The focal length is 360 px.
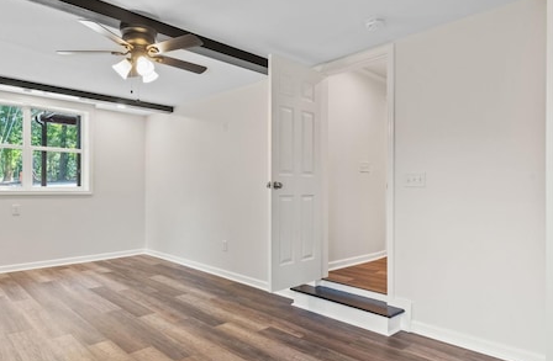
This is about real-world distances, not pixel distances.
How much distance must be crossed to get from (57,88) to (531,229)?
510 centimetres

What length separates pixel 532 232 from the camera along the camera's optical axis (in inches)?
98.0

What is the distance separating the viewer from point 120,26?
101 inches

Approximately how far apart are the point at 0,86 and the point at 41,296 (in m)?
2.56

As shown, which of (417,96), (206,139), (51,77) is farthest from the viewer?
(206,139)

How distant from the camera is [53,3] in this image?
221cm

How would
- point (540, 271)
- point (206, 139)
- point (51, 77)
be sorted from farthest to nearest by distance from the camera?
point (206, 139) > point (51, 77) > point (540, 271)

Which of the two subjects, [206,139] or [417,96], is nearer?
[417,96]

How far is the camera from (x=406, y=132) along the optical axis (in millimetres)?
3090

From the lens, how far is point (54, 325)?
2857mm

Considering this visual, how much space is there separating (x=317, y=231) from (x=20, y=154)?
4202 mm

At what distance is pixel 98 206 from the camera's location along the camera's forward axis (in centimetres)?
547

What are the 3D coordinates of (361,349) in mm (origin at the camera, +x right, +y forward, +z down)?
(599, 2627, 1223)

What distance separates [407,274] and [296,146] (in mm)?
1457

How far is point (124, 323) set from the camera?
2955mm

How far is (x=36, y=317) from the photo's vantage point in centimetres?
302

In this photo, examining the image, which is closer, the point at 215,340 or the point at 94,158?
the point at 215,340

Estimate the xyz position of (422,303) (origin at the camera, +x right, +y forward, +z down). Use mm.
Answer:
(1158, 2971, 994)

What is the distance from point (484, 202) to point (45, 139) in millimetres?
5432

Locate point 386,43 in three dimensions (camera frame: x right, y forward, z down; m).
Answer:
(0.93, 3.24, -1.17)

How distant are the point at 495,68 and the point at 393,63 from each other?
2.55ft

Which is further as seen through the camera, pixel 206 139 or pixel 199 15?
pixel 206 139

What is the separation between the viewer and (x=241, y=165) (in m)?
4.50
